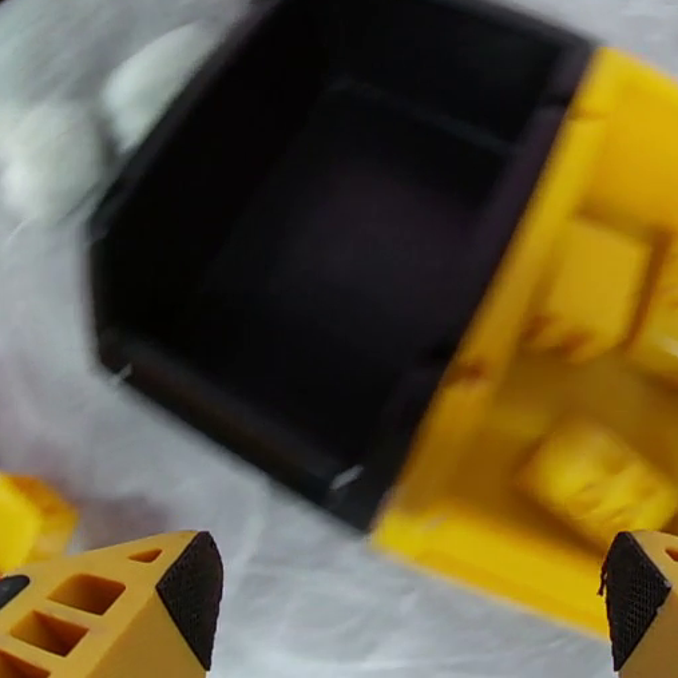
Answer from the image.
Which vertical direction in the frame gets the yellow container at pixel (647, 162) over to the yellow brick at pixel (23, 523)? down
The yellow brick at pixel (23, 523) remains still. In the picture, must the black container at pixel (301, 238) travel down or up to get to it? down
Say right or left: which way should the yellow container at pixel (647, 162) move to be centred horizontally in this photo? left
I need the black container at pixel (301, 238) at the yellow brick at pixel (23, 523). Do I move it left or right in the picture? left
